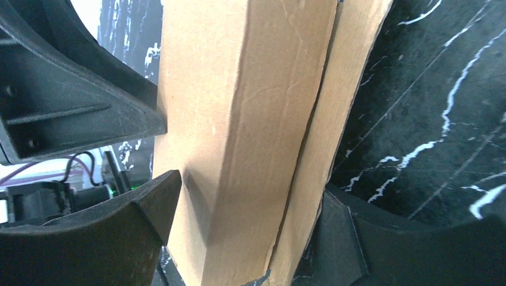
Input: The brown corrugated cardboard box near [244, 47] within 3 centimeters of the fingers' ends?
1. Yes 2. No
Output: 2.
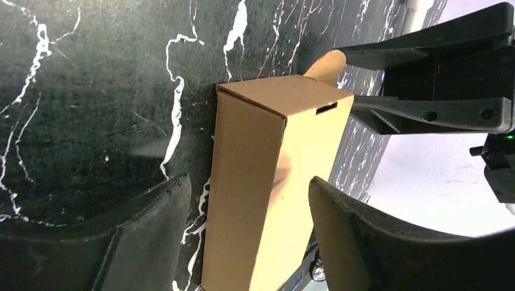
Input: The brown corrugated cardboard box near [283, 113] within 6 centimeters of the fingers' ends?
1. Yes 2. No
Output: 1.
